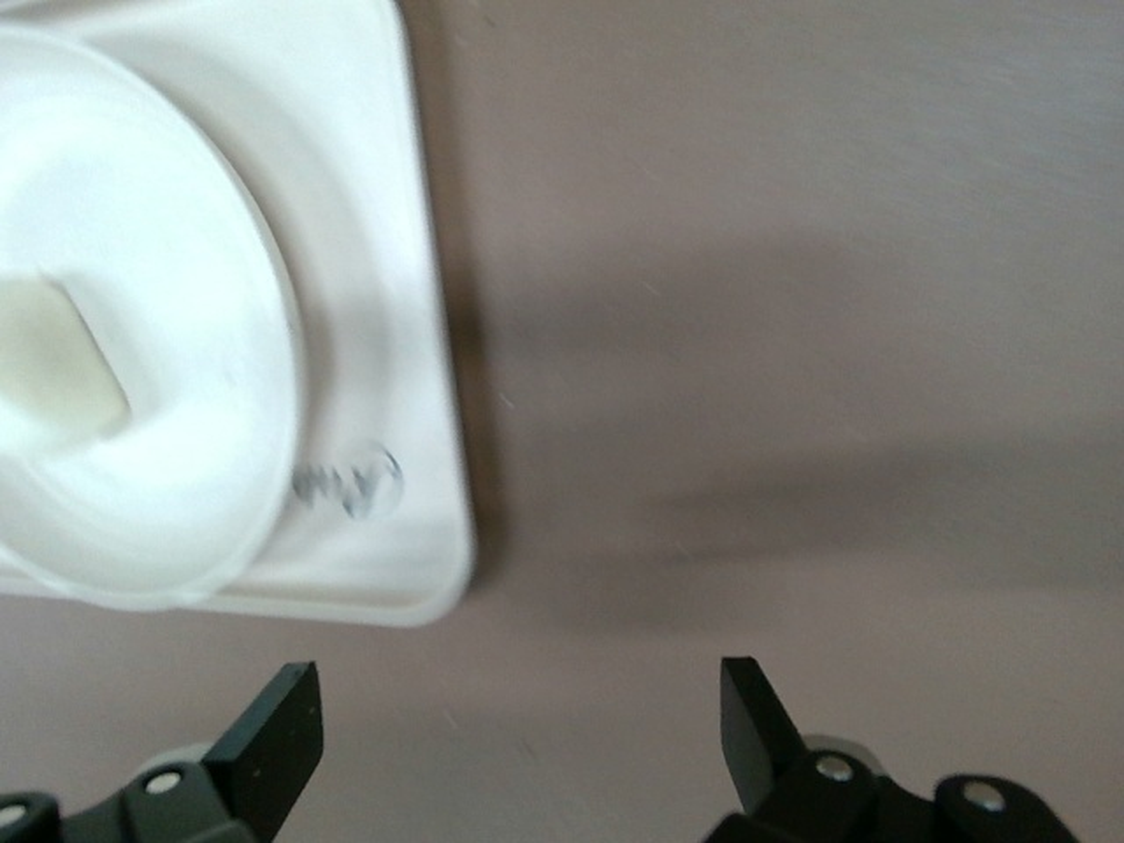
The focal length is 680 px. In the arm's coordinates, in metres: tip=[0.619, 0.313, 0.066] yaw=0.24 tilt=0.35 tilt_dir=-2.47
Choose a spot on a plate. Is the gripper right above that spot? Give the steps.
Plate: pixel (127, 209)
Where the gripper would land: (598, 551)
Error right in the picture ≈ -0.173 m
Error up in the picture ≈ 0.113 m
Picture right, in the arm's axes = (cos(yaw), sin(yaw)) = (cos(0.24), sin(0.24)) = (0.971, 0.238)
Picture up, in the arm's axes = (-sin(yaw), cos(yaw)) = (-0.238, 0.971)
Move = error right × picture right + error up × picture up = -0.173 × (0.971, 0.238) + 0.113 × (-0.238, 0.971) = (-0.195, 0.069) m
New position = tip + move = (0.619, 0.313) + (-0.195, 0.069) = (0.424, 0.382) m
Length of the move = √((-0.195)² + 0.069²) = 0.207 m
Lined up (within 0.02 m)? 0.207 ≥ 0.02, so no
